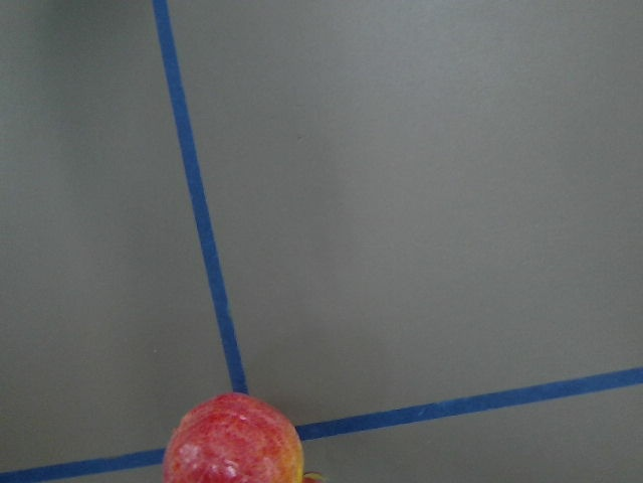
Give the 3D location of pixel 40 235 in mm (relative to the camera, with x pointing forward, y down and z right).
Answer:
(320, -3, -194)

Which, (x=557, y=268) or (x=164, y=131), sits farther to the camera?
(x=164, y=131)

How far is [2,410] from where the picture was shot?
12.54 inches

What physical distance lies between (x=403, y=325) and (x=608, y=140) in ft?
0.555

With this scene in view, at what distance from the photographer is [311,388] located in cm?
29.8

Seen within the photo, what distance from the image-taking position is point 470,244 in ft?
0.951

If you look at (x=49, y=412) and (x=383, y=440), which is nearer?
(x=383, y=440)

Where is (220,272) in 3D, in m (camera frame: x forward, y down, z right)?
(0.306, 0.021, -0.067)

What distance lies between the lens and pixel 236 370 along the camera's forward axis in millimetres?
303

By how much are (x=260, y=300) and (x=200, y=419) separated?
81 millimetres

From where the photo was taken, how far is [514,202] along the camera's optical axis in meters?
0.288

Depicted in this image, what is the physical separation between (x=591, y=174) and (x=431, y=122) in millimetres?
102

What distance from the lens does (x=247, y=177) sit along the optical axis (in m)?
0.306

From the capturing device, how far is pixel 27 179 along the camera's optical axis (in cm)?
32.2

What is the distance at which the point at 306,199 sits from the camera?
0.989 feet

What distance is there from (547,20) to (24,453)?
0.447m

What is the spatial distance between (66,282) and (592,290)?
0.341m

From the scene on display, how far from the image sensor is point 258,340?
0.302m

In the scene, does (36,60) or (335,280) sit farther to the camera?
(36,60)

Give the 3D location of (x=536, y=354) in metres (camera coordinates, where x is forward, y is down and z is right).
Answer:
(0.284, 0.070, 0.131)

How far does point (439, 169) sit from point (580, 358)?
0.143m
